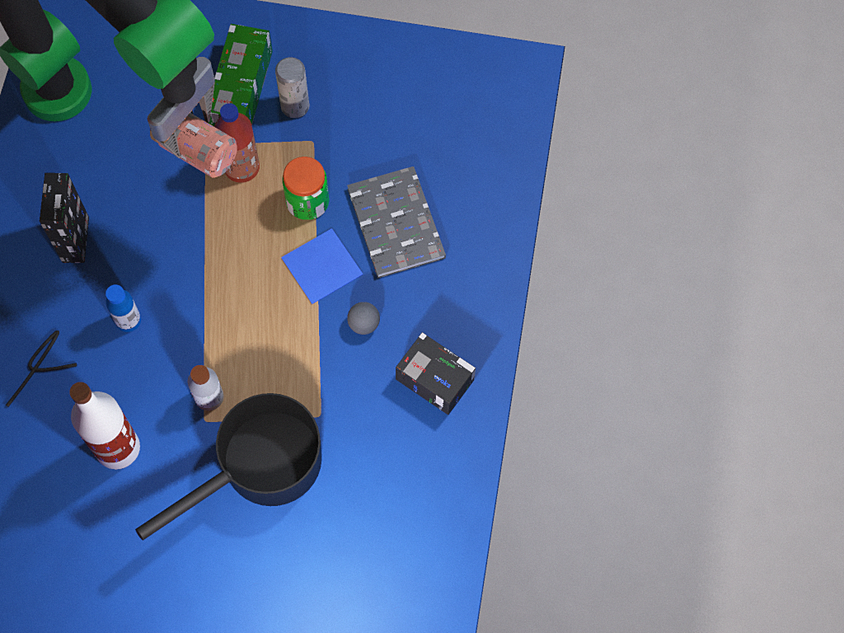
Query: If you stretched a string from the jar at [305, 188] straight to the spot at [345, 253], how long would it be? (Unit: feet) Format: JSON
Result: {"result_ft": 0.5}
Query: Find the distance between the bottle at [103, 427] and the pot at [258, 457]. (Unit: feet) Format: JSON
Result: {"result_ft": 1.0}
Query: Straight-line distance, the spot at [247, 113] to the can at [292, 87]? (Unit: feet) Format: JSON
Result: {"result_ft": 0.3}
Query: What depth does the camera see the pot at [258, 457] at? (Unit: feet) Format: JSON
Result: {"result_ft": 7.9}
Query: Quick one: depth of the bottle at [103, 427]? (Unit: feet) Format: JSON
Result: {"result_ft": 7.2}
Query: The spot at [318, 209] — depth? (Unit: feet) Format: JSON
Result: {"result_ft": 8.3}
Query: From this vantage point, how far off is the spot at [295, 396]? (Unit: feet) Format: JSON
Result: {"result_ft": 8.0}
